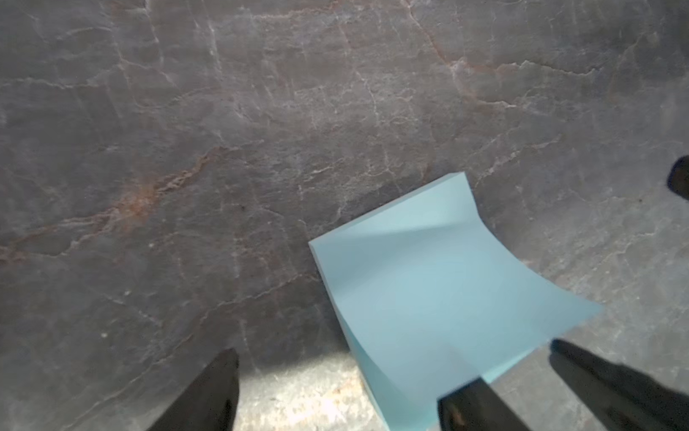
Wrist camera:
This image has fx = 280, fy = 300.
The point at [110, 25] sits 10.3 centimetres from the camera.
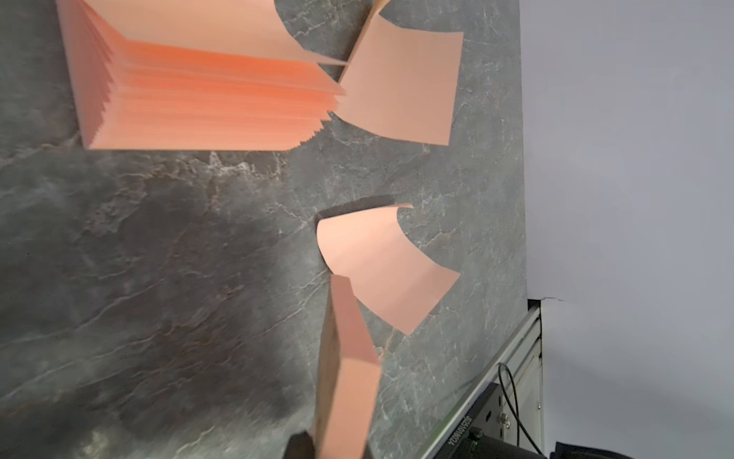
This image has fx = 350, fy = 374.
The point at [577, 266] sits 52.7 centimetres from the camera.
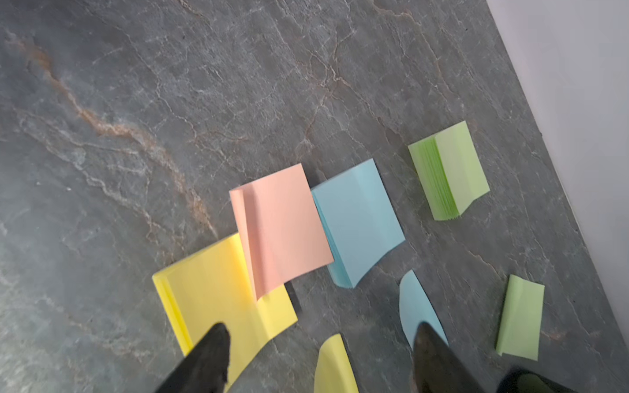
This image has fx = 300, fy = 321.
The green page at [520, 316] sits 32.7 centimetres from the camera.
